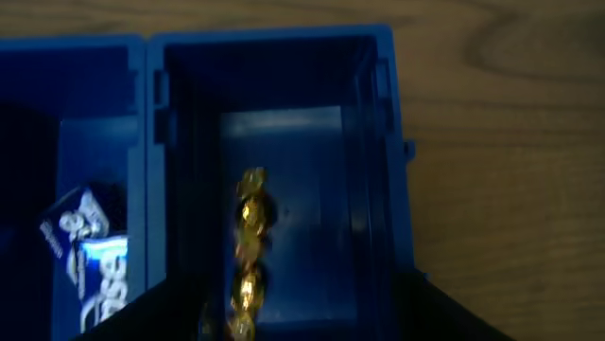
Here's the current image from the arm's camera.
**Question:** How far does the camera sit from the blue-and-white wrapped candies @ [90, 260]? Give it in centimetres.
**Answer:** 15.2 centimetres

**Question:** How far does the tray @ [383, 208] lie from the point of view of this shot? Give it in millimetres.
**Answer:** 125 millimetres

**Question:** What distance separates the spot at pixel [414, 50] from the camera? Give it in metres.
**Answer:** 0.218 metres

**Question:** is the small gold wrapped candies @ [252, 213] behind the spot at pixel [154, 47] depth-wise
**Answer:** yes

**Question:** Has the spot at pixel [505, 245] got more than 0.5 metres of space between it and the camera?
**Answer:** no

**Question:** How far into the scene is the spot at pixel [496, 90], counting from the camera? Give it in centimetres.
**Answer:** 21.7 centimetres

